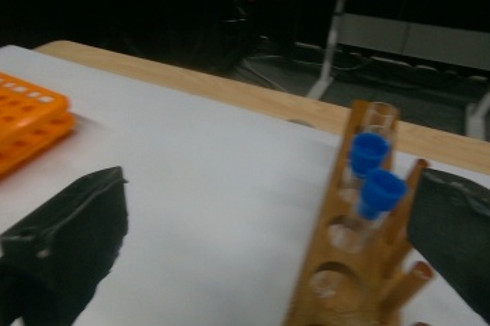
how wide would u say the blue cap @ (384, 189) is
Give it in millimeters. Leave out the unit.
14
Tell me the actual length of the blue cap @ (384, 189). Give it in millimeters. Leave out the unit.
23
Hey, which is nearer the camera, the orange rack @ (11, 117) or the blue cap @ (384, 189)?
blue cap
